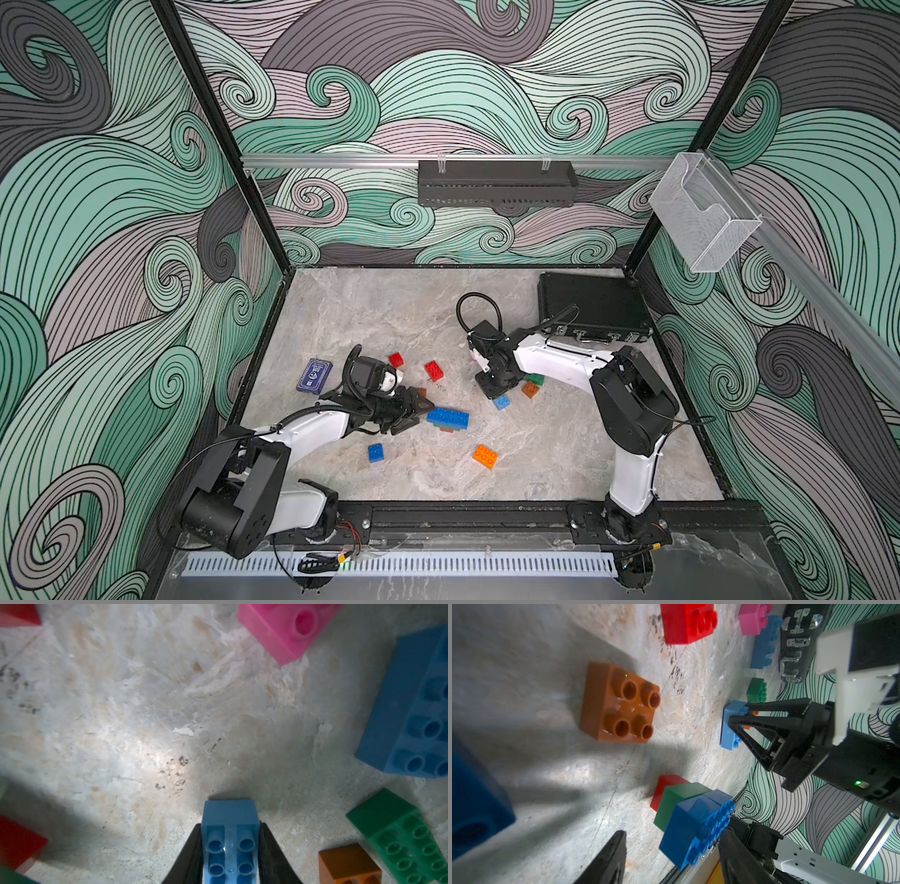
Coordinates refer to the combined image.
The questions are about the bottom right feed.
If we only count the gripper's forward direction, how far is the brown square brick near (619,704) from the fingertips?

1.2 cm

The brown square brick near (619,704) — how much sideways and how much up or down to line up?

2.5 cm left / 7.2 cm up

